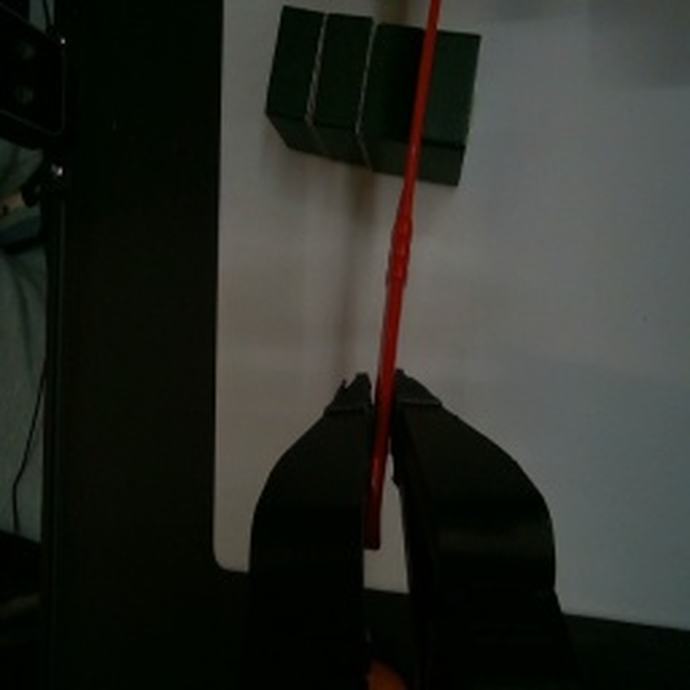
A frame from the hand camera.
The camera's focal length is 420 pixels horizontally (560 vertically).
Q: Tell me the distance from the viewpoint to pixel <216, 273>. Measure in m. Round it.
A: ~0.22 metres
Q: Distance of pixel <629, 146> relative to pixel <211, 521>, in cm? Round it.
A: ~24 centimetres
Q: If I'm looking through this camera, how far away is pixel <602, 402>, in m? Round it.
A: ~0.18 metres
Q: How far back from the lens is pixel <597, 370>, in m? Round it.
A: ~0.18 metres
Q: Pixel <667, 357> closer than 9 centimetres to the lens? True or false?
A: false
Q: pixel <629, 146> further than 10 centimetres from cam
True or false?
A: true
